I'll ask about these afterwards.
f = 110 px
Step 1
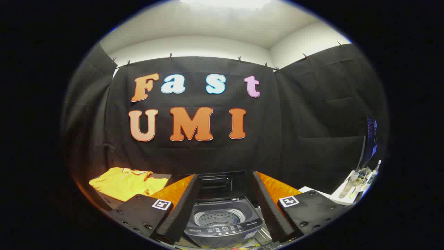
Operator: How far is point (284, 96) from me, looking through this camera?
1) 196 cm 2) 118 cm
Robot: 2
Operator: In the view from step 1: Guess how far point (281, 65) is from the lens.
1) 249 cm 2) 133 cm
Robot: 2
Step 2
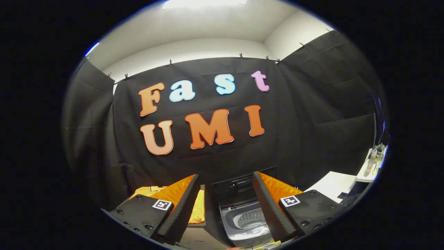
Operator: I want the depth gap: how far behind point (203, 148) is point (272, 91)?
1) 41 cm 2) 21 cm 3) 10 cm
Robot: 2
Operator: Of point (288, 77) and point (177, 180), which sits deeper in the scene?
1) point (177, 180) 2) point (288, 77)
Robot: 2
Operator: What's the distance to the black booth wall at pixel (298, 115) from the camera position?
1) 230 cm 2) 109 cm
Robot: 2
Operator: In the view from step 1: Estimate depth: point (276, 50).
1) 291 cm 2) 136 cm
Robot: 2
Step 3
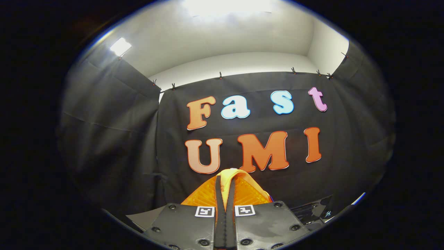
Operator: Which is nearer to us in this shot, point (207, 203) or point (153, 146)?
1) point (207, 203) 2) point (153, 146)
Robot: 1
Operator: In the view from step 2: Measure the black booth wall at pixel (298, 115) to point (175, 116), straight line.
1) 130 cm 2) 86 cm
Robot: 1
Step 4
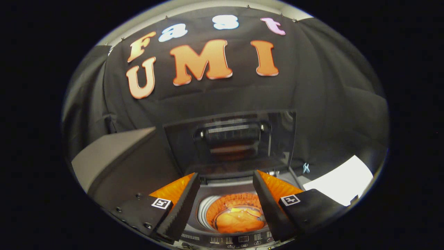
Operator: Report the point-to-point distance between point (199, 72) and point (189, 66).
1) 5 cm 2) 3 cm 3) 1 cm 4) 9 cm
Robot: 4
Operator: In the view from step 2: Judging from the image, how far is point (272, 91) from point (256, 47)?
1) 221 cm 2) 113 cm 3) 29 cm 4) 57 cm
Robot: 2
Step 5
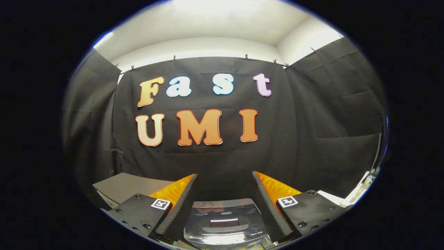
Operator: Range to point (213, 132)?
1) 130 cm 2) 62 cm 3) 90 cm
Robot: 3
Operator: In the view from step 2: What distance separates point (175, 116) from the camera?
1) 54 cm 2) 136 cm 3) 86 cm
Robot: 3
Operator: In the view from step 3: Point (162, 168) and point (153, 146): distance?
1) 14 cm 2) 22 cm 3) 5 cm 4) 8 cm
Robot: 2
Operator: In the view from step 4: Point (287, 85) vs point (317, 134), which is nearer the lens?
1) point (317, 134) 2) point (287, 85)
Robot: 2
